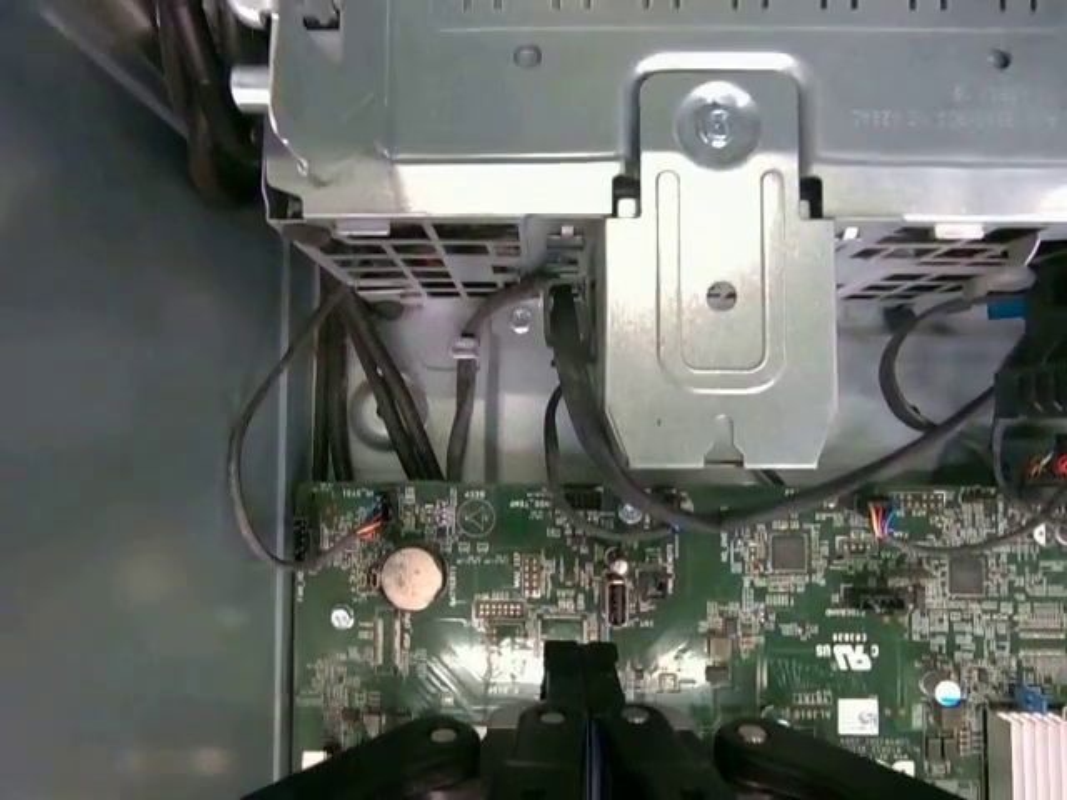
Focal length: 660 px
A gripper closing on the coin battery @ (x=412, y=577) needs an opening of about 2.1 centimeters.
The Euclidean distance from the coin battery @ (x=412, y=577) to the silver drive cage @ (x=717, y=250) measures 13.7 centimeters.
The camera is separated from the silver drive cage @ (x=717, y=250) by 13.7 centimeters.
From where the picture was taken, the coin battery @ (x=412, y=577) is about 21.1 centimeters away.
